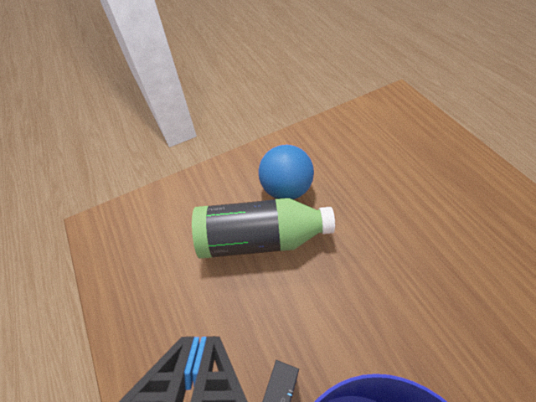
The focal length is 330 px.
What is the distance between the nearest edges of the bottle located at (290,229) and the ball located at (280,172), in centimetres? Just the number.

0.7

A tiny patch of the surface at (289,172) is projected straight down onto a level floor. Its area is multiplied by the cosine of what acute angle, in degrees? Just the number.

38

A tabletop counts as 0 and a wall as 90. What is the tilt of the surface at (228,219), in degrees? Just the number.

7

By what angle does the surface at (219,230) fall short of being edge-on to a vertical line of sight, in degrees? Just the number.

60

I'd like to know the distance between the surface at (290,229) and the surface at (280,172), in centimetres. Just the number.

7.2

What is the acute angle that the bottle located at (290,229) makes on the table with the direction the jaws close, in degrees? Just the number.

4

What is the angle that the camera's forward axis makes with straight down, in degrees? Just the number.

34

